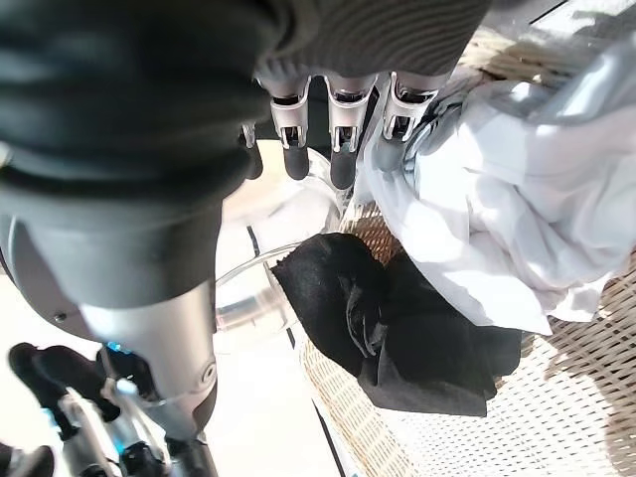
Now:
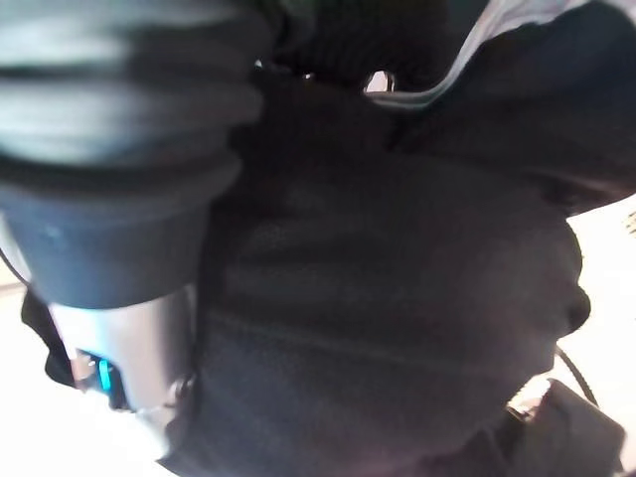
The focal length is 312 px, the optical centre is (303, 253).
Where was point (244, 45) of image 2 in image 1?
on the gripper
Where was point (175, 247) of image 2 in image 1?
on the gripper
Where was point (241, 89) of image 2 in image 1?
on the gripper
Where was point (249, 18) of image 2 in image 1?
on the gripper
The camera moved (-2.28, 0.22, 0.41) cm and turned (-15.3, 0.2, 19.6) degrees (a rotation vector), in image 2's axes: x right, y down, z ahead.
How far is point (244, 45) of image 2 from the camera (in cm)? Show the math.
Match in image 1: it moves with the camera, so can't triangulate
Depth by eye ~ 6.4 cm
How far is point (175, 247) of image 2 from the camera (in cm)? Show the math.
Match in image 1: it moves with the camera, so can't triangulate
Depth by eye ~ 7.6 cm
